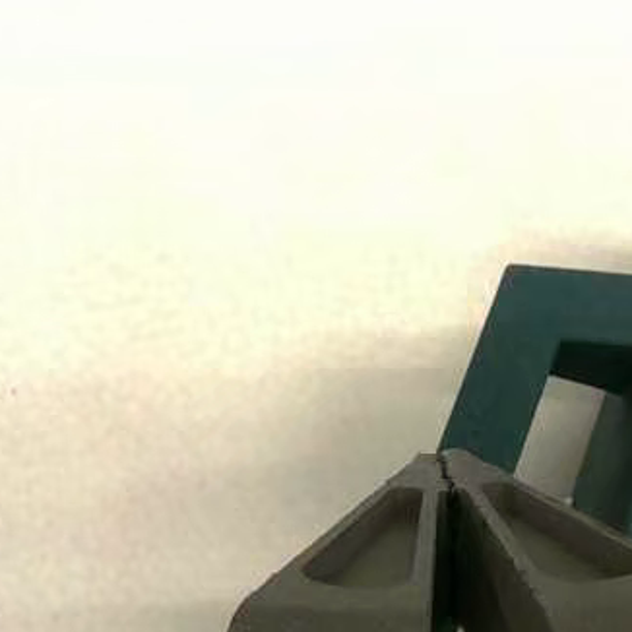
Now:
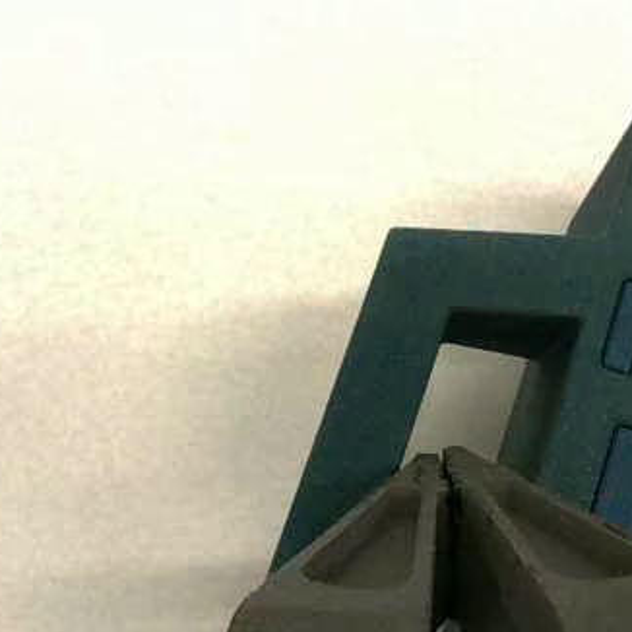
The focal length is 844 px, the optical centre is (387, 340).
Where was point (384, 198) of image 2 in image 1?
[464, 245]
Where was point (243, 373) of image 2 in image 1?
[332, 401]
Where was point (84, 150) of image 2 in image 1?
[189, 190]
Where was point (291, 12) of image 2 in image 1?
[384, 72]
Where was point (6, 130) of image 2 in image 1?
[118, 170]
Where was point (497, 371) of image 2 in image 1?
[570, 408]
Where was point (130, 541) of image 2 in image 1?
[221, 556]
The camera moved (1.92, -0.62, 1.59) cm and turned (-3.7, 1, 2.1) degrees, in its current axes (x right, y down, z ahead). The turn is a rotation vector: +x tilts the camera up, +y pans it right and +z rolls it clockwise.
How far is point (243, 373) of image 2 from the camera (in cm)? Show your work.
In image 1: (332, 401)
Lens distortion: small
Without the rotation = (332, 401) rotated by (3.7, -1, -2.1) degrees = (319, 349)
Shift in x = 319 - 243 = 76 px
Pixels from centre = 319 - 387 = -68 px
Depth = (focal length * move right - pixels from centre * move ahead) / shift = (844 * 1.92 - (-68) * 1.59) / 76 = (1620.48 - (-108.12)) / 76 = 1728.6 / 76 = 22.7 cm
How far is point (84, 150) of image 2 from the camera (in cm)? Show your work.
In image 1: (189, 190)
Lens distortion: small
Without the rotation = (189, 190) rotated by (3.7, -1, -2.1) degrees = (164, 140)
Shift in x = 164 - 84 = 80 px
Pixels from centre = 164 - 387 = -223 px
Depth = (focal length * move right - pixels from centre * move ahead) / shift = (844 * 1.92 - (-223) * 1.59) / 80 = (1620.48 - (-354.57)) / 80 = 1975.05 / 80 = 24.7 cm
